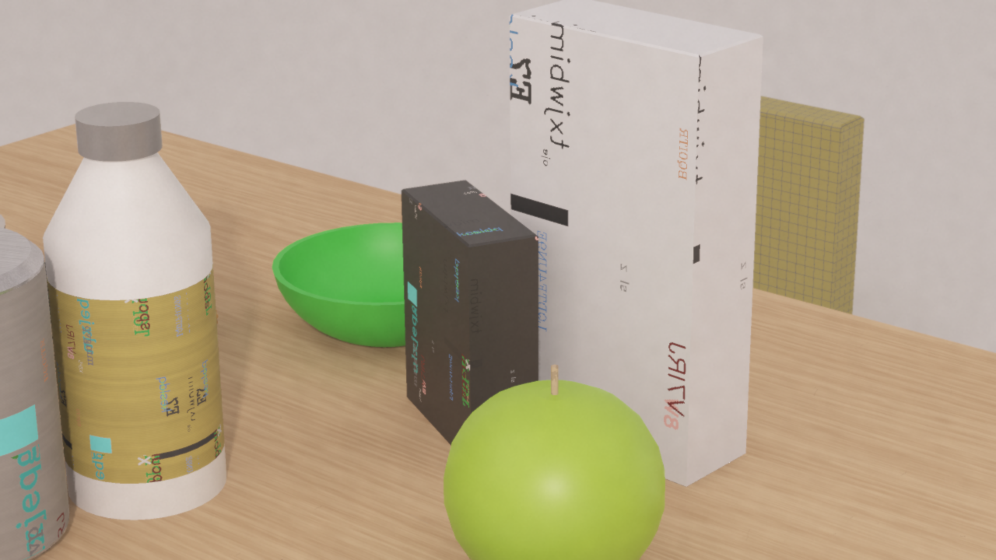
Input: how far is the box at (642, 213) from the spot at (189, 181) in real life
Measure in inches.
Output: 16.9 inches
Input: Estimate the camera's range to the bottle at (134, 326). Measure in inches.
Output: 28.1 inches
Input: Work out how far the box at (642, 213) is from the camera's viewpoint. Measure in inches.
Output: 29.1 inches
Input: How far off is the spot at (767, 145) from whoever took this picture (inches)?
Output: 98.6 inches
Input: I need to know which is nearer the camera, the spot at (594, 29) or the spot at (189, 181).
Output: The spot at (594, 29)
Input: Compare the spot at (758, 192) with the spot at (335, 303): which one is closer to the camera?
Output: The spot at (335, 303)
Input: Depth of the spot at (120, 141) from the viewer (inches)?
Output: 27.7 inches
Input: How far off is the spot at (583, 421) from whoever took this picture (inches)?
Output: 26.1 inches
